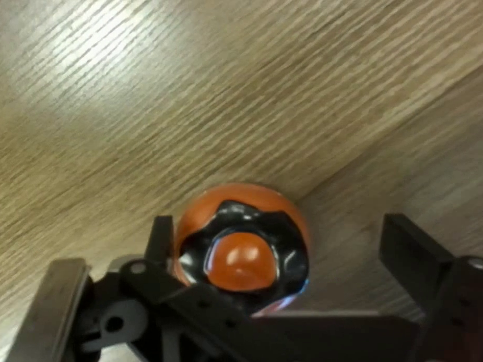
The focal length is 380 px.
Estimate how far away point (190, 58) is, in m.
0.175
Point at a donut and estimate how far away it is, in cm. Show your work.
Location: (242, 261)
Edge pixels: (182, 214), (308, 274)
Apparent size = √((308 − 182)² + (274 − 214)²) = 140 px
Real size ≈ 5.5 cm
Distance = focal length × real size ÷ apparent size = 380 × 5.5 ÷ 140 = 14.9 cm
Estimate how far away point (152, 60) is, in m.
0.175
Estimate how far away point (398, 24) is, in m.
0.158
